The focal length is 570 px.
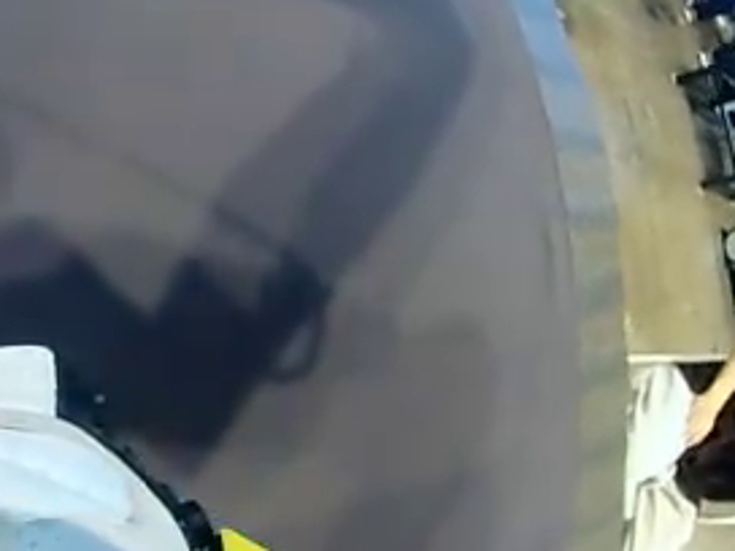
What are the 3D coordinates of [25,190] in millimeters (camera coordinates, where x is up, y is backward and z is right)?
(54, -289, -196)

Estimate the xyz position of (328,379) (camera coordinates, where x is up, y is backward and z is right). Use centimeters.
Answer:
(-7.1, -38.7, -2.6)

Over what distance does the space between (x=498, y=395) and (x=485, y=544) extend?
0.428 ft

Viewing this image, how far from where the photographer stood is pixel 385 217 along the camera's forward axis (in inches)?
16.91

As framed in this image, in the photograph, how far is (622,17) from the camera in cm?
240.6

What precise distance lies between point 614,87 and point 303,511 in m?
2.33

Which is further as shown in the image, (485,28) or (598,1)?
(598,1)

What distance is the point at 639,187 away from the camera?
7.055ft

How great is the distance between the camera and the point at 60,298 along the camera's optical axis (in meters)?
0.29

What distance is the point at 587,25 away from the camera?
2153mm

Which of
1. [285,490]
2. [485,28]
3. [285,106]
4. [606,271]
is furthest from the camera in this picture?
[606,271]

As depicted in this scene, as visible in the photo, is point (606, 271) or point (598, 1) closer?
point (606, 271)

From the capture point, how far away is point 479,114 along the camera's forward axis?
508 millimetres

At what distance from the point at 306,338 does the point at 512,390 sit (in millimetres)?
210

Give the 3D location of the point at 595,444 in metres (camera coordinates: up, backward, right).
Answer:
(-0.169, -0.565, 0.256)

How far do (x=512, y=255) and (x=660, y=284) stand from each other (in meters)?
1.99

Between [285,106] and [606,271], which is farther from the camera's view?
[606,271]

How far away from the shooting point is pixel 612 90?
215.5 cm

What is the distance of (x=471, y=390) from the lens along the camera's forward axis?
46.1 centimetres

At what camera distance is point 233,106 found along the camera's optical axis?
371 mm

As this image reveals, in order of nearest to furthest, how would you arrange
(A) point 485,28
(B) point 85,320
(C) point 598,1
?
(B) point 85,320
(A) point 485,28
(C) point 598,1

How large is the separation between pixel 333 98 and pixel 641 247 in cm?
202.2

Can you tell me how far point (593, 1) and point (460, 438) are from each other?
8.091 feet
